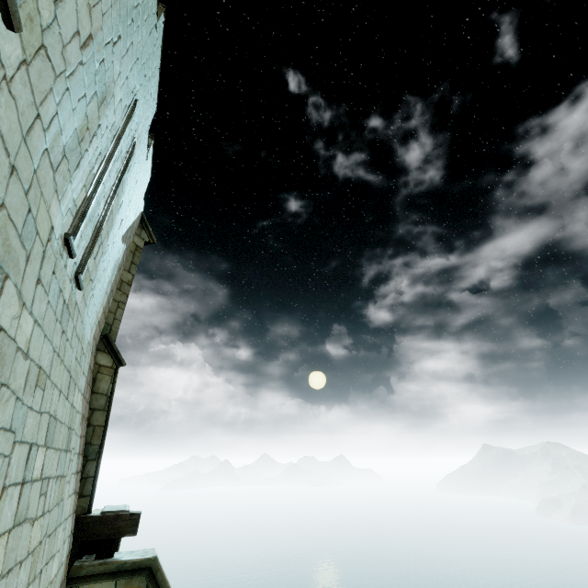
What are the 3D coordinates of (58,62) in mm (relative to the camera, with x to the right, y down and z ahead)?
(-2139, -2105, 2668)

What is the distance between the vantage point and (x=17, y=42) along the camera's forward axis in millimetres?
2084

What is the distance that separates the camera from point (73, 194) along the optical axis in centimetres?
376

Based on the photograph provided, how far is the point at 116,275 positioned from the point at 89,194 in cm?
404

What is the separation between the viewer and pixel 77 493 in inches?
253

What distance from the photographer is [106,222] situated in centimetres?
566

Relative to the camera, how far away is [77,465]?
20.2 feet

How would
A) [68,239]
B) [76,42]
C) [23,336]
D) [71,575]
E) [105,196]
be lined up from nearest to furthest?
[23,336] → [76,42] → [68,239] → [105,196] → [71,575]

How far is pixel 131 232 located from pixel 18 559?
25.3ft

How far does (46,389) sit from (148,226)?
7699 mm

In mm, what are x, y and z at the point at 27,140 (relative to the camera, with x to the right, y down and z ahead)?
(-2204, -1271, 2428)

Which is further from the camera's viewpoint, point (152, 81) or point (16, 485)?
point (152, 81)

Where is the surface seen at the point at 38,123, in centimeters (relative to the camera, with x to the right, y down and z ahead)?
(-224, -149, 257)

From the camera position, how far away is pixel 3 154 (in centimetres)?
202

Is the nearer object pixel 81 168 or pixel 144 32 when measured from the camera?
pixel 81 168

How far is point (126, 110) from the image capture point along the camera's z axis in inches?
205

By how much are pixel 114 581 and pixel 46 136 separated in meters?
8.42

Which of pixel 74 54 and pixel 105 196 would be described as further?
pixel 105 196

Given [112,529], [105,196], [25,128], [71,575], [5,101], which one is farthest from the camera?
[112,529]

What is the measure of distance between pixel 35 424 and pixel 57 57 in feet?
11.9

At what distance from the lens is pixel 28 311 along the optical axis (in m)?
2.75

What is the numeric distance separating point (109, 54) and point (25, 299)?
3.39 metres

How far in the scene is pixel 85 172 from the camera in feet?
13.1
